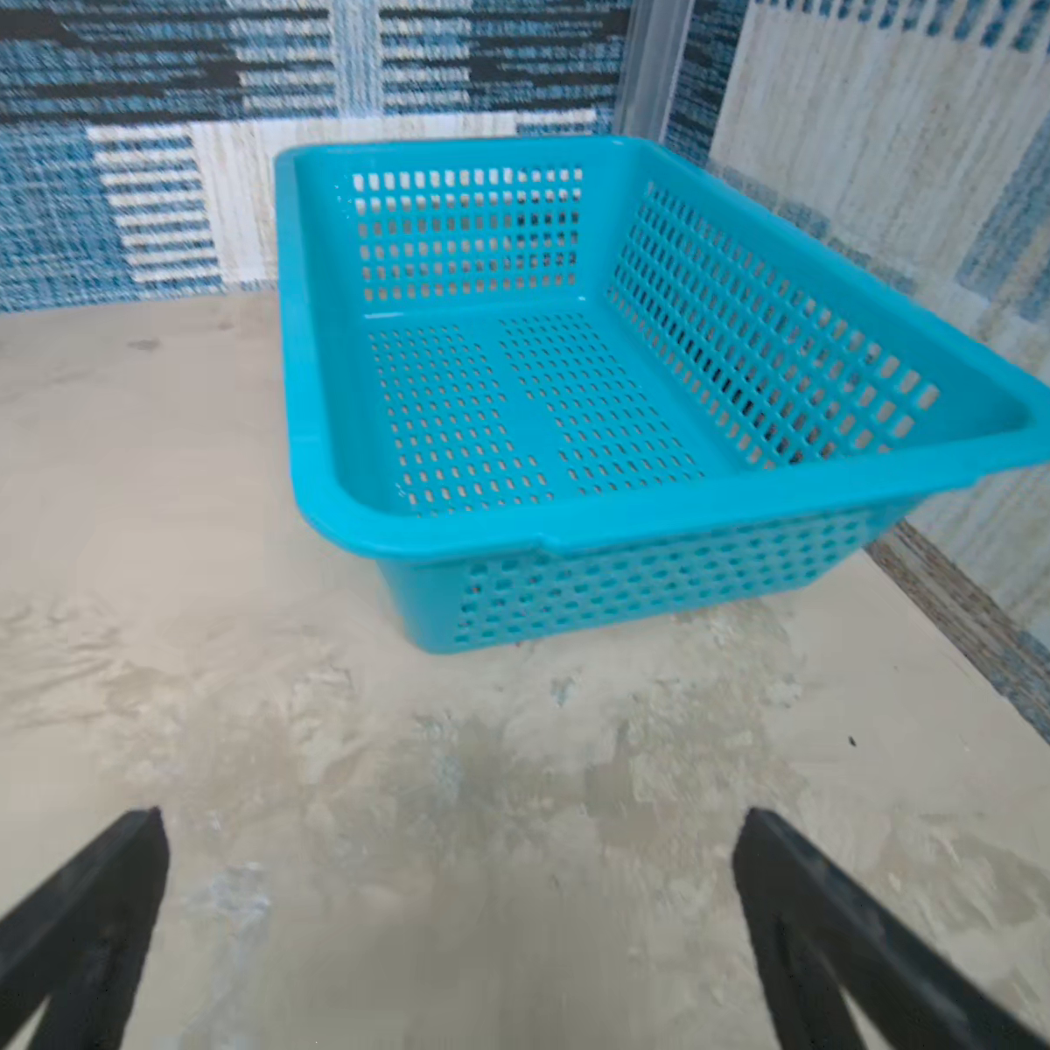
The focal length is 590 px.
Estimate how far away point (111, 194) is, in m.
0.45
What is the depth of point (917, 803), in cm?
21.4
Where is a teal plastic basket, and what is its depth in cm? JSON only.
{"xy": [619, 406], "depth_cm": 37.1}
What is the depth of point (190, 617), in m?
0.26
